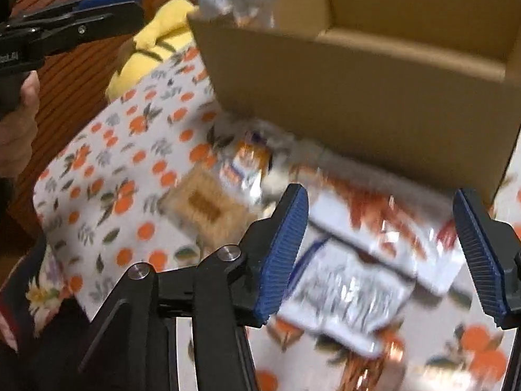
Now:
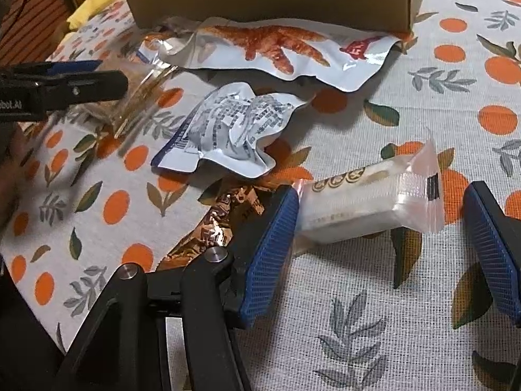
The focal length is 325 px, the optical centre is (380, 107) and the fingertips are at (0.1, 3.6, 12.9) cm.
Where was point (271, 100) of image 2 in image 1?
[376, 281]
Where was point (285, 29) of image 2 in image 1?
[389, 201]
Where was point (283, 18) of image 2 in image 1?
[382, 170]
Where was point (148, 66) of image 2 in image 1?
[245, 186]
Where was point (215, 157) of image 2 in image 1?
[333, 329]
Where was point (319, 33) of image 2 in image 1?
[418, 211]
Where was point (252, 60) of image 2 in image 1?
[358, 230]
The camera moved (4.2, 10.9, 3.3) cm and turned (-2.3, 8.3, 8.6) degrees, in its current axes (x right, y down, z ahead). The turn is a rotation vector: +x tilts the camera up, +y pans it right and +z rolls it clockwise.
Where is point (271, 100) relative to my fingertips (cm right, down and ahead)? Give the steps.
In image 1: (376, 281)
Lens distortion: too large to triangulate
Depth by eye ≈ 15.0 cm
Right of the camera ≈ -5.3 cm
Down from the camera ≈ -0.3 cm
From the fingertips = (right, down, depth) - fingertips = (-5.3, -0.3, 15.0) - (0.1, 3.6, 12.9) = (-5.4, -3.9, 2.1) cm
Between the fingers? no
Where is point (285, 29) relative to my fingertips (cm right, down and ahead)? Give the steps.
In image 1: (389, 201)
Lens distortion: small
With the camera's turn undone = (389, 201) rotated by (2.3, -8.3, -8.6) degrees = (355, 188)
Disparity in y = 188 - 29 = 159 px
Pixels from centre = 188 - 107 = 81 px
Depth = (focal length × move down - pixels from centre × move ahead) / disparity = (325 × 10.9 - 81 × 3.3) / 159 = (3542.5 - 267.3) / 159 = 3275.2 / 159 = 20.6 cm
Right of the camera ≈ -6.3 cm
Down from the camera ≈ -5.2 cm
From the fingertips = (right, down, depth) - fingertips = (-6.3, -5.2, 20.6) - (0.1, 3.6, 12.9) = (-6.4, -8.8, 7.7) cm
Between the fingers? no
